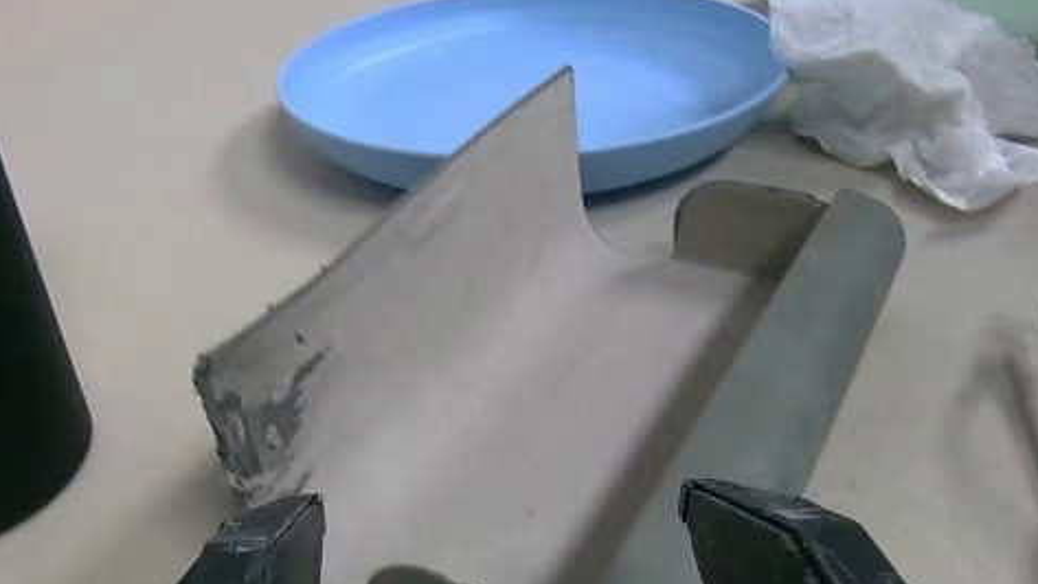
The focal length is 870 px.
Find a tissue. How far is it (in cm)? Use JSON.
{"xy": [916, 82], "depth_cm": 26.0}
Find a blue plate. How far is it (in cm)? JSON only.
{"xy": [677, 71], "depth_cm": 34.3}
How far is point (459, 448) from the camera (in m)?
0.188
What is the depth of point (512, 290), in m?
0.221
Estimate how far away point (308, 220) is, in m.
0.280
